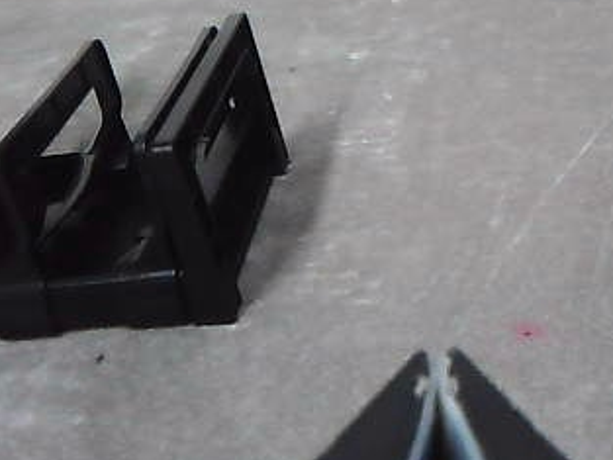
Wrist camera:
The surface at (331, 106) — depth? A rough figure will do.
48 cm

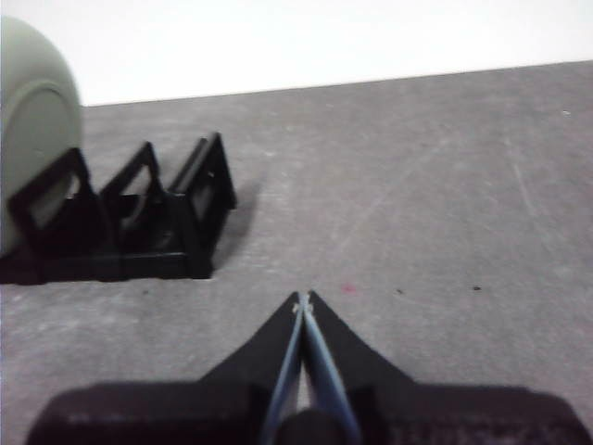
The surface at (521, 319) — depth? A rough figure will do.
27 cm

